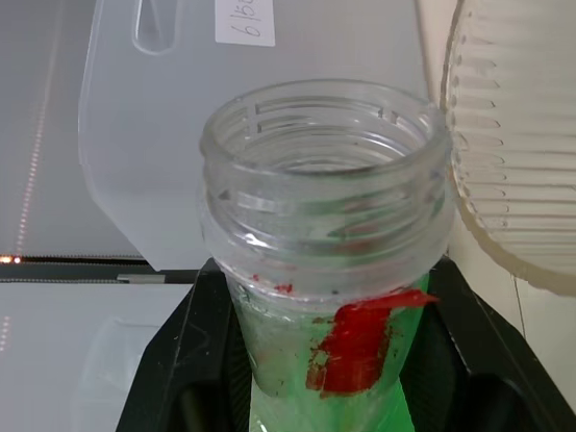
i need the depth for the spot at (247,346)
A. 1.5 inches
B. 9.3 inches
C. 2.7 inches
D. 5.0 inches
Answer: C
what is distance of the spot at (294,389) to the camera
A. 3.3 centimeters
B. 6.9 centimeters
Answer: B
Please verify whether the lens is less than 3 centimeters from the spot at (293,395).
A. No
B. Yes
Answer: A
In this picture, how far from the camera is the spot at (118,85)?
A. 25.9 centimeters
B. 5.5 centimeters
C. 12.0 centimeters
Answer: A
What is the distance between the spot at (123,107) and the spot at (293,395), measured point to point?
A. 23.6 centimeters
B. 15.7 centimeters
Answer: A
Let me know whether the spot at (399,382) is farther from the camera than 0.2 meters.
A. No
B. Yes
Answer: A
